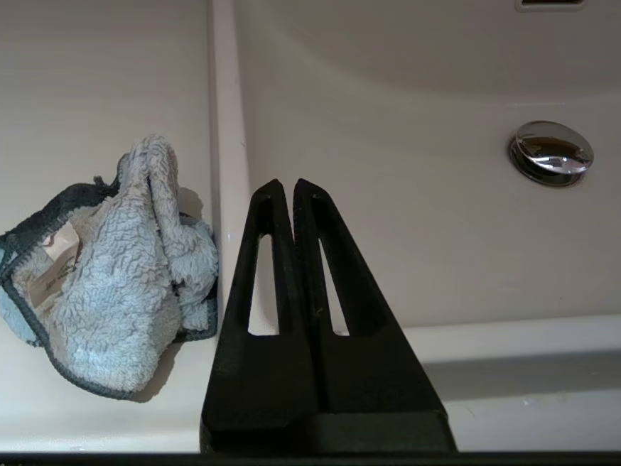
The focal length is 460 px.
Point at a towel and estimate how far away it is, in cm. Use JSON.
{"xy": [96, 275], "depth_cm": 20.2}
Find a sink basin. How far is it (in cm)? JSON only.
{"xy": [393, 56], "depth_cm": 44.3}
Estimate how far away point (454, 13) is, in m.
0.427
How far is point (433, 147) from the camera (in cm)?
40.4
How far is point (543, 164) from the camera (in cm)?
38.4
